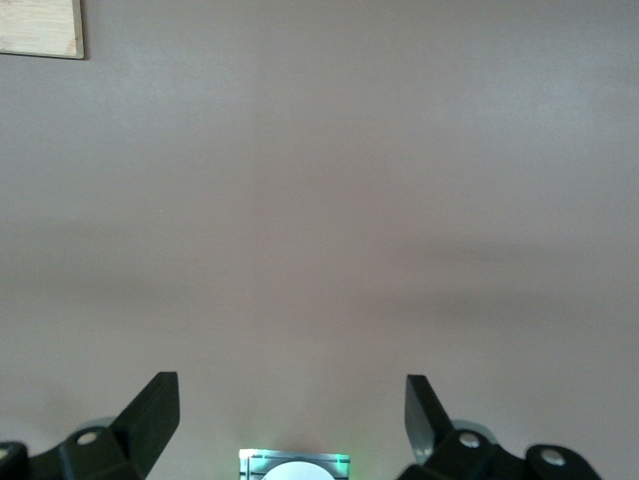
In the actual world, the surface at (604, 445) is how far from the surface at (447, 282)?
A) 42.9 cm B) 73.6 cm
A)
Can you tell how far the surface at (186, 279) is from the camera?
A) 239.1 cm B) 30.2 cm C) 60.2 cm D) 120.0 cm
C)
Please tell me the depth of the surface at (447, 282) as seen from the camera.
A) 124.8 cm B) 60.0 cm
B)
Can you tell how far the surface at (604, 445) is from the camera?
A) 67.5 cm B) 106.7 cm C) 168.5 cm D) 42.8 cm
A)
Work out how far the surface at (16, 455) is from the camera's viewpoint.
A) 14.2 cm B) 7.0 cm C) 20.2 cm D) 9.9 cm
D)
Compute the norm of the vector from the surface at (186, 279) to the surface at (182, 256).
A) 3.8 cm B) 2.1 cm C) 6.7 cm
A)
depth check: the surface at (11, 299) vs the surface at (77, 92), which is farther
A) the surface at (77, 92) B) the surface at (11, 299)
B)
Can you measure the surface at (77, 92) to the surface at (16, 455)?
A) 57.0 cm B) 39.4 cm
A)
